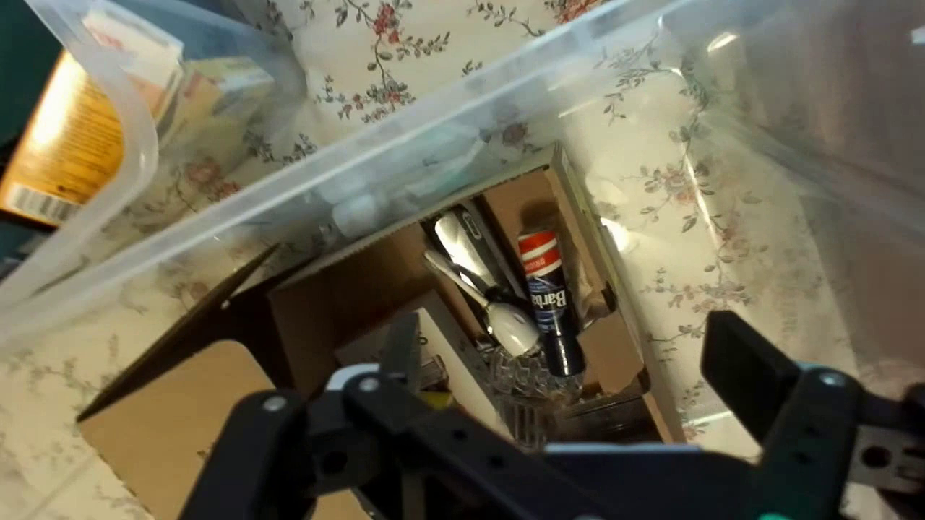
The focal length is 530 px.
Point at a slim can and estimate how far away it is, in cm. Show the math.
Location: (545, 289)
Opposite edges: (534, 232), (570, 376)
Size in the image = √((570 - 534)² + (376 - 232)²) = 148 px
Actual size ≈ 12.6 cm
Distance = focal length · actual size / size in the image = 530 · 12.6 / 148 = 45.1 cm
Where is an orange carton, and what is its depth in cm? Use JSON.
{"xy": [65, 144], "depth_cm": 30.8}
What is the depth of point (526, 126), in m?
0.443
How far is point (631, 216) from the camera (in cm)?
44.9
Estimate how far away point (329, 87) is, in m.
0.462
